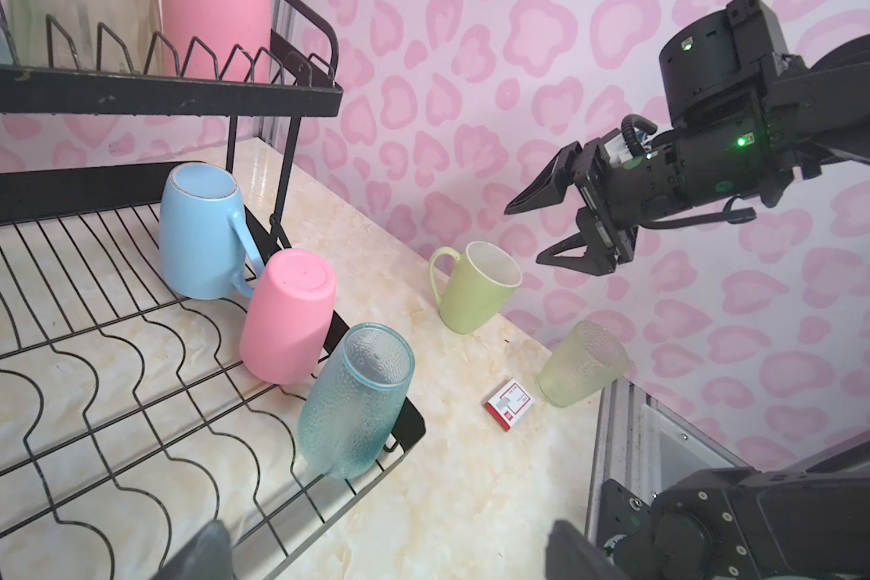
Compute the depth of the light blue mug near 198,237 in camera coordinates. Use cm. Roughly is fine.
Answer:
35 centimetres
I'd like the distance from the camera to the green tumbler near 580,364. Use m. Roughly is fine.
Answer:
0.49 metres
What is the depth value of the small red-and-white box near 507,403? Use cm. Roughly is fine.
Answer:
49 centimetres
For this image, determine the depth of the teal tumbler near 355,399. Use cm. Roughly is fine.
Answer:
28 centimetres
